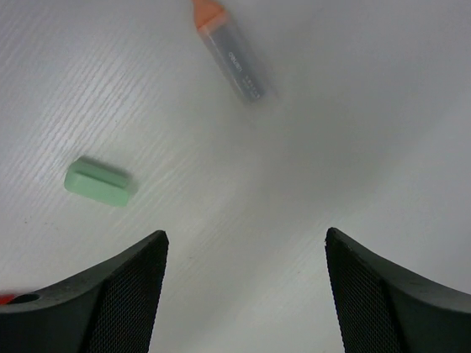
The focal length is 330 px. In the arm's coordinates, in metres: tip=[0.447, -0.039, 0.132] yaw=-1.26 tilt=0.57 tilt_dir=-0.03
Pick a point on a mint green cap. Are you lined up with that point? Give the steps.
Mint green cap: pixel (100, 181)
Spot straight below the gripper: (213, 168)
Error right in the picture ≈ -0.082 m
Error up in the picture ≈ -0.001 m
Picture right, in the arm's axes = (cos(yaw), sin(yaw)) = (cos(-1.26), sin(-1.26)) = (0.306, -0.952)
Picture up, in the arm's axes = (-sin(yaw), cos(yaw)) = (0.952, 0.306)
Move = error right × picture right + error up × picture up = -0.082 × (0.306, -0.952) + (-0.001) × (0.952, 0.306) = (-0.026, 0.078) m
New position = tip + move = (0.447, -0.039) + (-0.026, 0.078) = (0.421, 0.039) m
Length of the move = √((-0.026)² + 0.078²) = 0.082 m
Lined up (within 0.02 m)? 0.082 ≥ 0.02, so no
